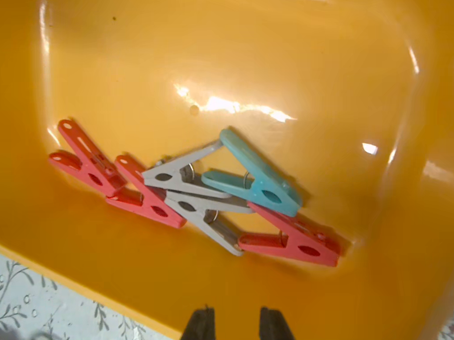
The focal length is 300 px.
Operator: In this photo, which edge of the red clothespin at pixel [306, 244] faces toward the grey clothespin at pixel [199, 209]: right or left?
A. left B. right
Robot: A
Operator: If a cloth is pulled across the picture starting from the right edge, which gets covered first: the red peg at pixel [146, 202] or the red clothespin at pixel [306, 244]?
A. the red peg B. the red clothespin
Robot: B
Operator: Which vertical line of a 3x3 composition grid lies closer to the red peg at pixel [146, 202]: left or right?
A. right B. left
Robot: B
